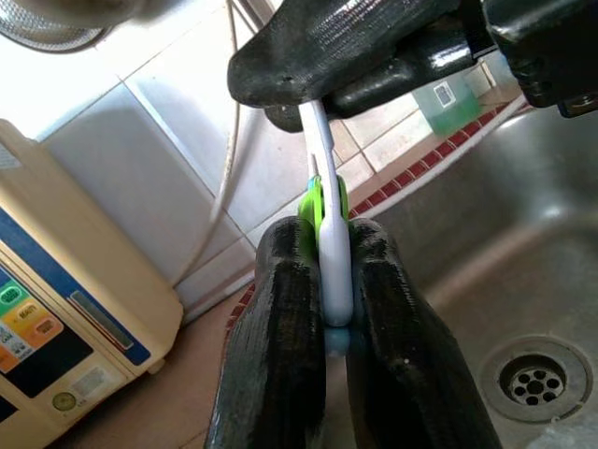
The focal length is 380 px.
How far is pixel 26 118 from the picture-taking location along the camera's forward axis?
45.4cm

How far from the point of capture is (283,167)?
49.8 cm

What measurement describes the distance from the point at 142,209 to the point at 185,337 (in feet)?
0.58

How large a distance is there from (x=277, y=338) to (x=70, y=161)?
506mm

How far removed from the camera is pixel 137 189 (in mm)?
482

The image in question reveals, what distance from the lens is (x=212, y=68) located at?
46.4 centimetres

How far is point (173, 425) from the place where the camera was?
0.29 m

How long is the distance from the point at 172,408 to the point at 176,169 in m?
0.28

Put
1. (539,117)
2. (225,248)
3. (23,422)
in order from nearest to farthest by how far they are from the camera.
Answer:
(23,422) < (539,117) < (225,248)

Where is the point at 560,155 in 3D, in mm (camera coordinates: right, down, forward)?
(273, -71, 399)

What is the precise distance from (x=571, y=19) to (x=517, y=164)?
1.367 feet

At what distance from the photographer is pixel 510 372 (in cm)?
35.2

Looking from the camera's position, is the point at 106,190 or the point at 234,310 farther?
the point at 106,190

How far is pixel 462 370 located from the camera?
59 millimetres

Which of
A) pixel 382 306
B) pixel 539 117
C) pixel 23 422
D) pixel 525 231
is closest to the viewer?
pixel 382 306

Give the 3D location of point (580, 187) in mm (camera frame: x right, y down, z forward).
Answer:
(299, -37, 405)

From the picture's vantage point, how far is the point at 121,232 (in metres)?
0.46

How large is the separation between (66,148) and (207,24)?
231 millimetres

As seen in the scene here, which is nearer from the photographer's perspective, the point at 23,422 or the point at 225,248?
the point at 23,422

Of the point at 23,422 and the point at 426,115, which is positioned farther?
the point at 426,115

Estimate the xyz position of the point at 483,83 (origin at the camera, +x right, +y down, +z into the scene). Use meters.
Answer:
(0.240, -0.185, 0.502)

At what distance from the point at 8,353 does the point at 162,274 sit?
196 millimetres

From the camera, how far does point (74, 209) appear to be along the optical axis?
0.38 meters
